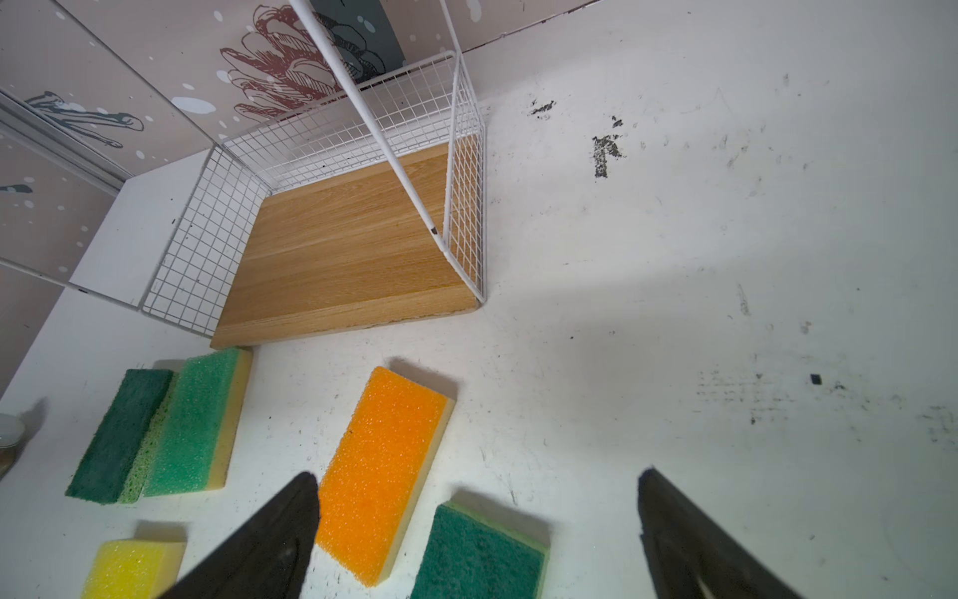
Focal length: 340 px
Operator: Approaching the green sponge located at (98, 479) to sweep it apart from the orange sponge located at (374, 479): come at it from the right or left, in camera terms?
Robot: Right
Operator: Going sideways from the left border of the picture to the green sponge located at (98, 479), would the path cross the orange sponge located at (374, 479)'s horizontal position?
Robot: No
